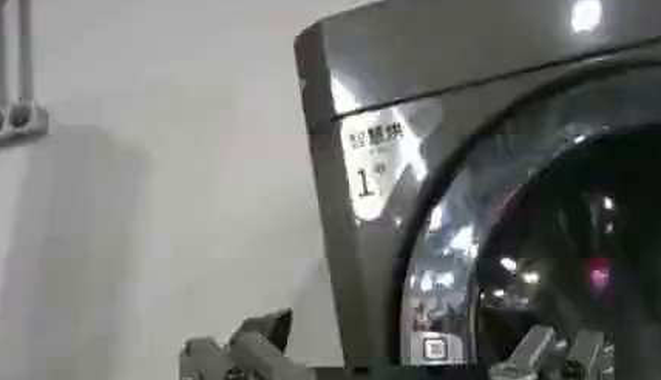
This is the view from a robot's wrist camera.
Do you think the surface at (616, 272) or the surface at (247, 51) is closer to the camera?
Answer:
surface at (616, 272)
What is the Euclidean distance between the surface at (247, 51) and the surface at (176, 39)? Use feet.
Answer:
0.8
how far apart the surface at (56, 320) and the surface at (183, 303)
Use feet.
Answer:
1.2
